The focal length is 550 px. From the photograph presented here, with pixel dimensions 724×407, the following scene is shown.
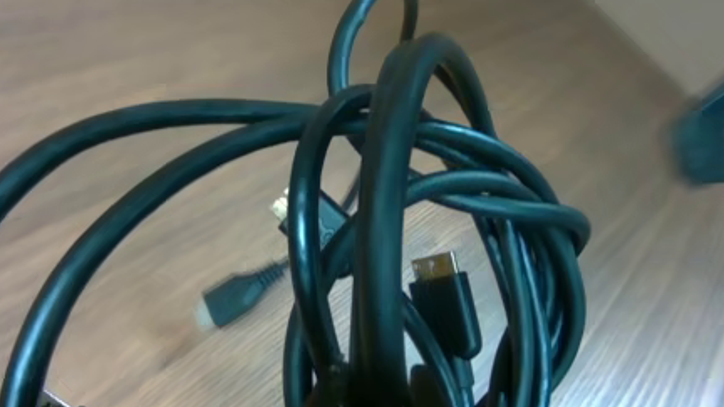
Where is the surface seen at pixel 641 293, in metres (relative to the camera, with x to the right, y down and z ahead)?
(0.248, 0.080, 0.472)

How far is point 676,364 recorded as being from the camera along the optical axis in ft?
1.46

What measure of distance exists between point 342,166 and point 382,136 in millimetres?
318

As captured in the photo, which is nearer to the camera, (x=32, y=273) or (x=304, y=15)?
(x=32, y=273)

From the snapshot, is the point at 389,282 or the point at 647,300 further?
the point at 647,300

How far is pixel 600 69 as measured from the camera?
674mm

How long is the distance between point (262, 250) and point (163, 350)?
84mm

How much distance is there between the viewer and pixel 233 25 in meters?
0.44

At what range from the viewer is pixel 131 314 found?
0.950ft

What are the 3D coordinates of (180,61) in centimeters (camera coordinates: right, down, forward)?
(-13.1, -10.3, 39.5)

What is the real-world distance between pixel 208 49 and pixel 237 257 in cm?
17.4

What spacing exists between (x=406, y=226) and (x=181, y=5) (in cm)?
24.5

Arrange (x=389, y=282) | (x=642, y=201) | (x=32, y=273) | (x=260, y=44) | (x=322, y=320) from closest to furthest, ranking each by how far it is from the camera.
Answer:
(x=389, y=282), (x=322, y=320), (x=32, y=273), (x=260, y=44), (x=642, y=201)

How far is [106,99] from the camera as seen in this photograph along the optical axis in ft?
1.16

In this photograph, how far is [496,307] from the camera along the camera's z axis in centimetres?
39.6

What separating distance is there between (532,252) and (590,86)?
0.56 metres

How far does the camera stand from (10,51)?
1.124 ft

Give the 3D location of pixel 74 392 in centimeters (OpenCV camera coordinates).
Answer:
(-13.5, 8.9, 26.0)

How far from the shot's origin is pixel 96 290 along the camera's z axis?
0.947ft

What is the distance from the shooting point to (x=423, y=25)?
55.5cm

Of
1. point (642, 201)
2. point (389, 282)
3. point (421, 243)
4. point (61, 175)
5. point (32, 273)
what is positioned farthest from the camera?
point (642, 201)

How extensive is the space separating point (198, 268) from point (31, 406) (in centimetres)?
22.1
